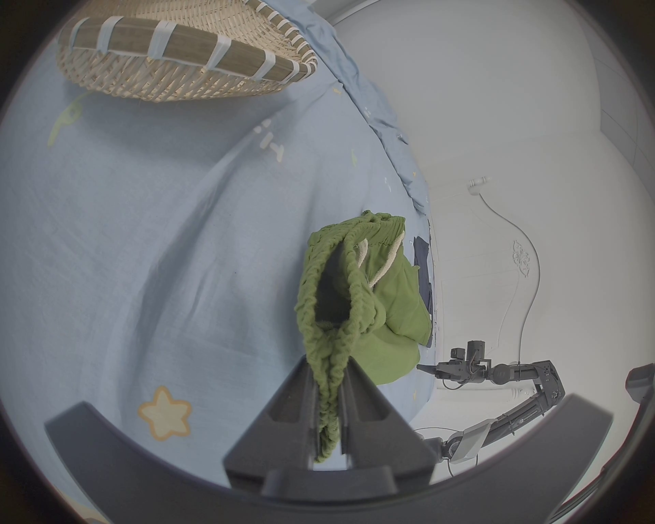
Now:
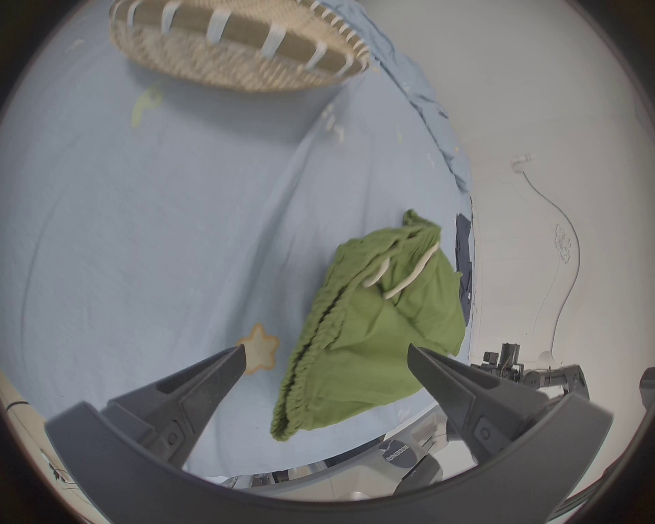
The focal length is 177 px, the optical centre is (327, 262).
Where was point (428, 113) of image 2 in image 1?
[387, 138]
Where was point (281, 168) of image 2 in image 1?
[191, 194]
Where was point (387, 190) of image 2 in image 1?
[334, 216]
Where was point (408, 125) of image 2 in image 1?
[364, 148]
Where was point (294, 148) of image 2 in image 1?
[214, 169]
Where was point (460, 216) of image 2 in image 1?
[417, 239]
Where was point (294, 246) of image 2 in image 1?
[202, 292]
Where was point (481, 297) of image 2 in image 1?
[442, 316]
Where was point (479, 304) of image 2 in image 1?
[441, 323]
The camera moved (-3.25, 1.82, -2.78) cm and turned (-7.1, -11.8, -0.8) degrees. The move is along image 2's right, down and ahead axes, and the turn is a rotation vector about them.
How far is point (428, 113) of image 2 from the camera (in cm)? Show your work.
Same point in image 1: (387, 138)
Lens distortion: too large to triangulate
Depth ≈ 47.4 cm
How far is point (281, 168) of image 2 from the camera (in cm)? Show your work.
Same point in image 1: (191, 194)
Lens distortion: too large to triangulate
Depth ≈ 13.7 cm
